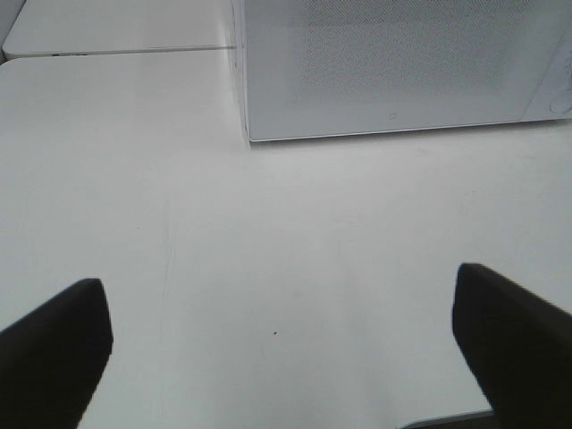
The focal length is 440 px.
- claw alignment to the microwave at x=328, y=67 (inches): right 2.1, up 1.3
- measured depth of the microwave (inches): 18.6
